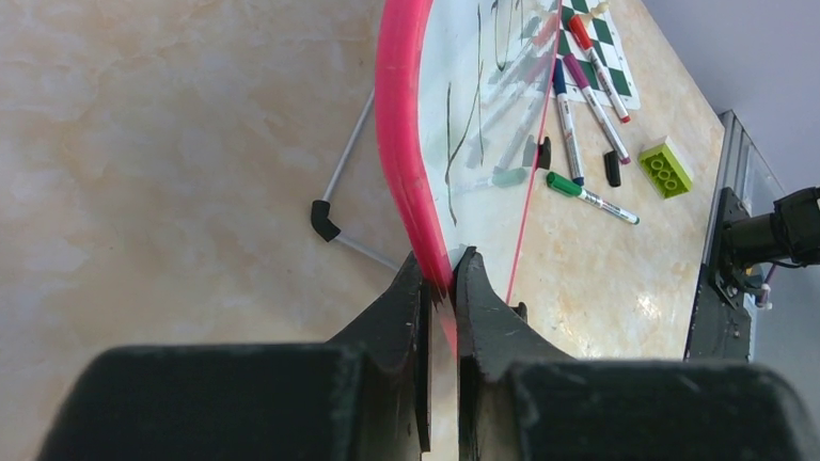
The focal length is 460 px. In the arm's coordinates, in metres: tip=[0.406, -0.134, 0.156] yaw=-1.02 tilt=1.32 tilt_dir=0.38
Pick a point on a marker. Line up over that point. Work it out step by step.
Marker: pixel (558, 183)
Spot straight below the gripper: (302, 320)
Gap right in the picture ≈ 0.227 m
Gap up in the picture ≈ 0.147 m
Picture right, in the arm's axes = (cos(yaw), sin(yaw)) = (cos(-1.02), sin(-1.02)) = (0.523, -0.852)
Picture up, in the arm's axes = (-sin(yaw), cos(yaw)) = (0.852, 0.523)
Move = gap right × picture right + gap up × picture up = 0.227 × (0.523, -0.852) + 0.147 × (0.852, 0.523) = (0.244, -0.117) m
Goal = tip + move = (0.406, -0.134) + (0.244, -0.117) = (0.650, -0.251) m
Length of the move = √(0.244² + (-0.117)²) = 0.271 m
Lined up before moving (within 0.02 m)? 0.271 ≥ 0.02, so no
